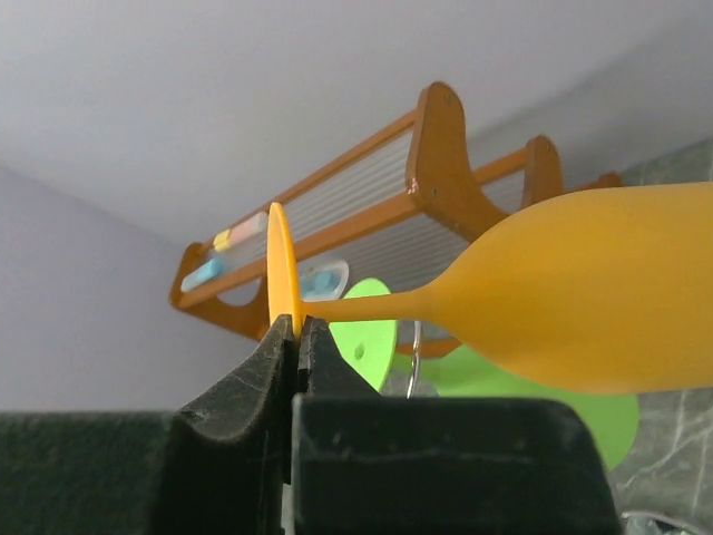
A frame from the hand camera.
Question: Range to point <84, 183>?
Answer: 78.7 centimetres

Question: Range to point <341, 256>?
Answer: 66.0 centimetres

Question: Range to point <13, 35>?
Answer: 53.0 centimetres

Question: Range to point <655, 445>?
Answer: 43.3 centimetres

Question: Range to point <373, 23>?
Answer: 45.7 centimetres

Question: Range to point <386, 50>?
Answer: 48.1 centimetres

